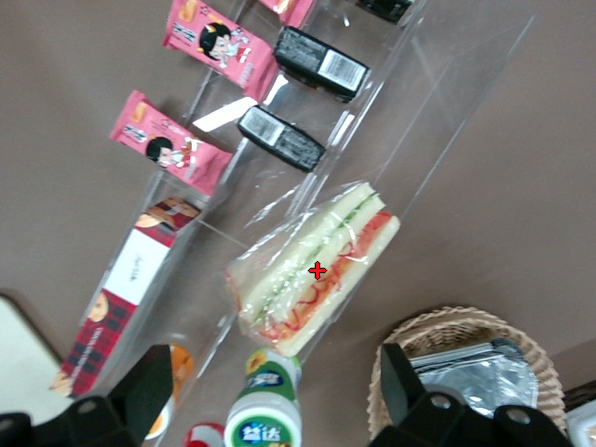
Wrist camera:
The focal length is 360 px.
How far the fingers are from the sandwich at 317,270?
~0.086 m
